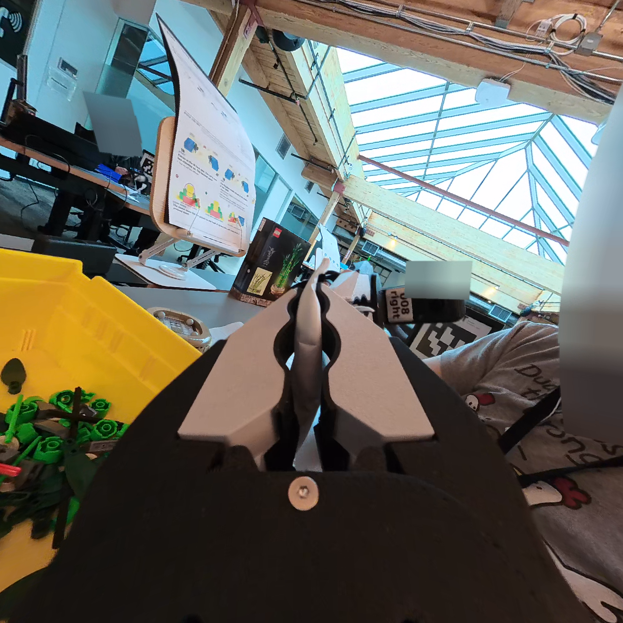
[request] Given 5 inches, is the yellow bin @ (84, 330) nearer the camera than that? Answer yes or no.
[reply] No
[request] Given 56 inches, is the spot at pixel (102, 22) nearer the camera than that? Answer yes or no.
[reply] No
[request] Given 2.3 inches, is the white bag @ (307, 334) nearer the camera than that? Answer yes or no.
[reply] No
